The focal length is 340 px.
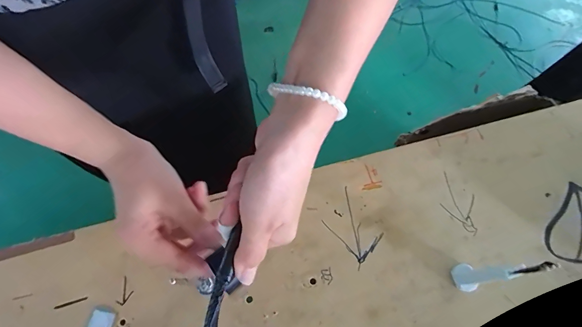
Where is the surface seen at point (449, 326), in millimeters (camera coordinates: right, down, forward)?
(175, 180, 371)

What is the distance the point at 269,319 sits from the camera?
372 millimetres

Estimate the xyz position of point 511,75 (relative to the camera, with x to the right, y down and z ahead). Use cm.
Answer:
(88.0, -35.3, 133.9)

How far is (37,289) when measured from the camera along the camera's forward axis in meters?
0.379

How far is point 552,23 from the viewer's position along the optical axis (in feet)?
4.599

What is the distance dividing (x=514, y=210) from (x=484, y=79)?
3.644 feet

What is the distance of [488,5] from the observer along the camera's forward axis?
1456mm

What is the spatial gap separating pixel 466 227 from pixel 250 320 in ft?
0.917

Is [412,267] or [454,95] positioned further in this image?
[454,95]

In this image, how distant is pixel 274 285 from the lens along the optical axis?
15.19 inches

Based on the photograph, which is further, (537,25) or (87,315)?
(537,25)

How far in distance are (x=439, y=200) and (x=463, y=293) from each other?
109 mm

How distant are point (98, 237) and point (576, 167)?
60.3 cm

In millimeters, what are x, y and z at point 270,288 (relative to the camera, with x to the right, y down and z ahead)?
(-24, 144, 385)

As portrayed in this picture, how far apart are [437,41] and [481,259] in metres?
1.297

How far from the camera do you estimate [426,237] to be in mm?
407

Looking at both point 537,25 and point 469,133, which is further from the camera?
point 537,25

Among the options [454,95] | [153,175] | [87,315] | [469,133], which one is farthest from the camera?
[454,95]

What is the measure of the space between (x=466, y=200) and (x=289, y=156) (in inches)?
11.88

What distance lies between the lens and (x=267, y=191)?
223 mm

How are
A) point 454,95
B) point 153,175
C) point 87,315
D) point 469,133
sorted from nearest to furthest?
1. point 153,175
2. point 87,315
3. point 469,133
4. point 454,95

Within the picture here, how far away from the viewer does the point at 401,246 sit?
0.401 m

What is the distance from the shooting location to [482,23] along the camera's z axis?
1.426 meters
